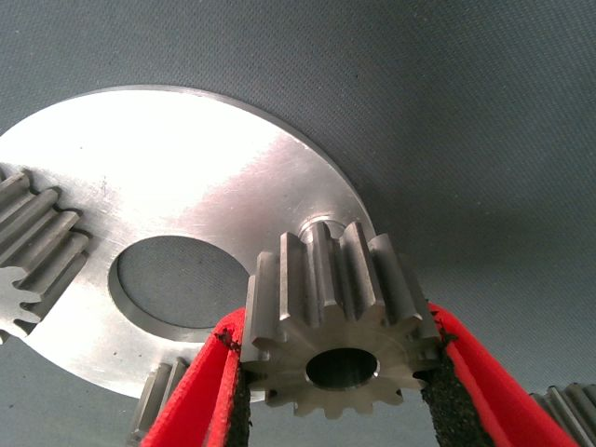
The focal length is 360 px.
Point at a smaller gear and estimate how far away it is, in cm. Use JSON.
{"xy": [340, 330], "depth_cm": 6.9}
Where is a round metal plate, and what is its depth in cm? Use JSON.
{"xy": [152, 160], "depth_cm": 9.1}
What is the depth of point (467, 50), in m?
0.086
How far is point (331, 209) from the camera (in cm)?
10.2
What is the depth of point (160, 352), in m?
0.137
